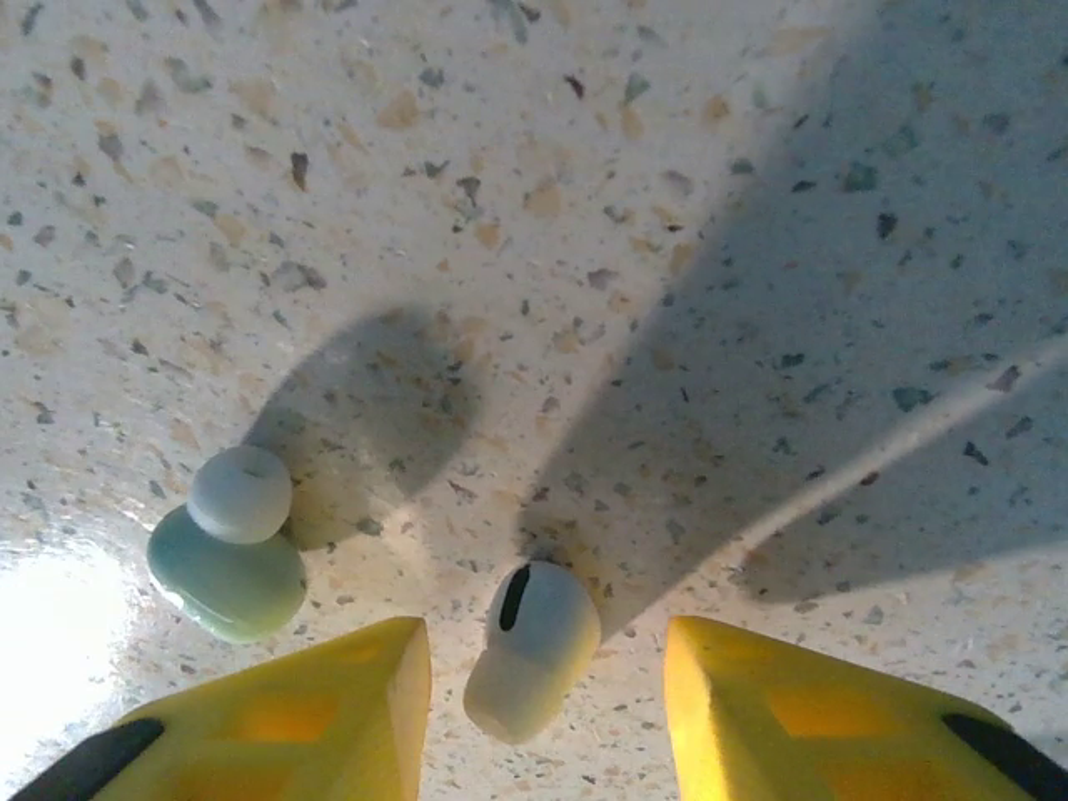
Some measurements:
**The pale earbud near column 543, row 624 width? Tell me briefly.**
1.4 centimetres or so.

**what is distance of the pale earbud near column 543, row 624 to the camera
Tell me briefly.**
Roughly 8.4 centimetres from the viewpoint.

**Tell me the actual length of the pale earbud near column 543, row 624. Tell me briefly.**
Looks like 2.3 centimetres.

